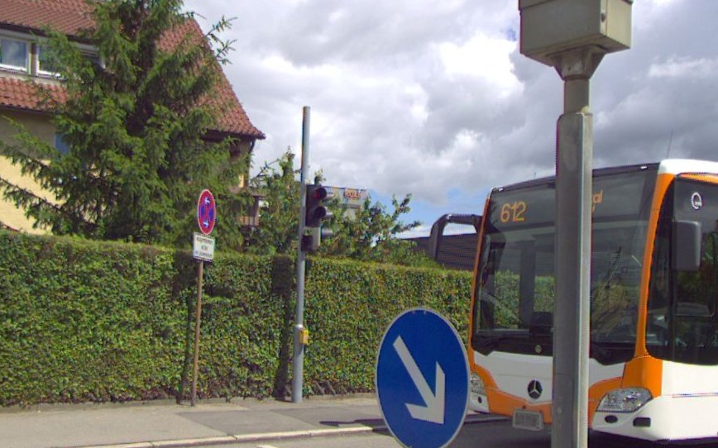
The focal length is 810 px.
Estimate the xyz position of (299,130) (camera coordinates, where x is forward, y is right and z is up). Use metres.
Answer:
(12.09, -0.91, 1.31)

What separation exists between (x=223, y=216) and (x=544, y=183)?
11156 mm

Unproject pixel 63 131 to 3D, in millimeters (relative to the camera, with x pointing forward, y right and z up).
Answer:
(15411, -5707, 1725)

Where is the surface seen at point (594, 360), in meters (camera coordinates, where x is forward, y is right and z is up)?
(8.37, 2.34, -1.33)

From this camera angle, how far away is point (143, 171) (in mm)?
13293

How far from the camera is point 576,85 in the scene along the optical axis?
4.28 metres

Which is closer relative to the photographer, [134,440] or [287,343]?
[134,440]

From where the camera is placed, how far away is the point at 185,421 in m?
9.28

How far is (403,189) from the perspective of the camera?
27220mm

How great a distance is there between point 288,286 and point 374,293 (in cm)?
163

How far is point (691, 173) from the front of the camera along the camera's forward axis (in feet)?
27.8

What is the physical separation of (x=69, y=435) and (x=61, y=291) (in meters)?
2.39

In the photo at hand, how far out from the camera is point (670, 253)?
325 inches

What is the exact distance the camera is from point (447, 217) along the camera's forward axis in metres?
9.83

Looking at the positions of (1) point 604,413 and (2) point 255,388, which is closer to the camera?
(1) point 604,413

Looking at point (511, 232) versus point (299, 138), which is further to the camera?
point (299, 138)

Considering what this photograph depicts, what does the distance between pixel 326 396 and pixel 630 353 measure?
5108 millimetres

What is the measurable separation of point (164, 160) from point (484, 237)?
6.78m

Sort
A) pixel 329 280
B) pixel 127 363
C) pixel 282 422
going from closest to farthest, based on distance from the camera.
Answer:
pixel 282 422
pixel 127 363
pixel 329 280

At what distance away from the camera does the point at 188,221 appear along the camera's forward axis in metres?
13.3

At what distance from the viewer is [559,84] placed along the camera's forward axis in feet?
13.8

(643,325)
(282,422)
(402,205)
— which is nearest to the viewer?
(643,325)

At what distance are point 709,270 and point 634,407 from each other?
201 centimetres
